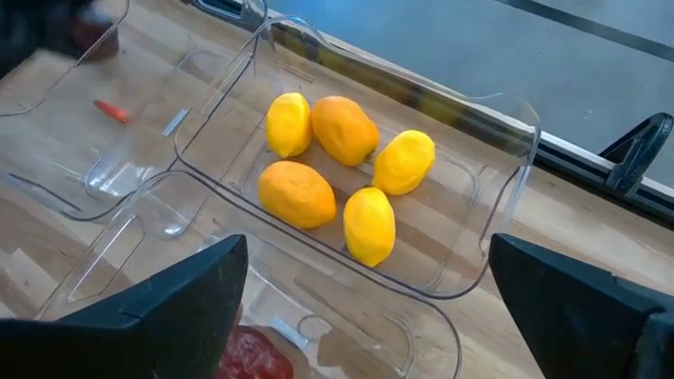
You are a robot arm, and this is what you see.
Measured left/right from the fingertips, the small red pepper at x=116, y=112 sits 292 millimeters left.
To be level with the small red pepper at x=116, y=112, the gripper must still advance 328 millimeters.
